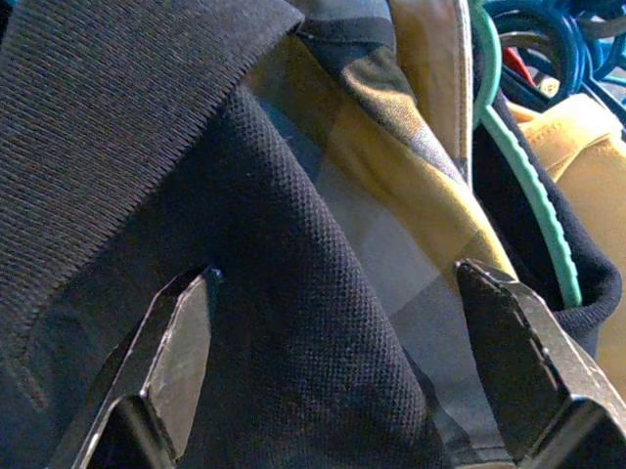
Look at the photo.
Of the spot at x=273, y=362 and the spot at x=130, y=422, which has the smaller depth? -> The spot at x=130, y=422
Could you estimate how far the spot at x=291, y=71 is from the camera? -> 121 mm
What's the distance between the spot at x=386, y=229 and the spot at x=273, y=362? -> 52 mm
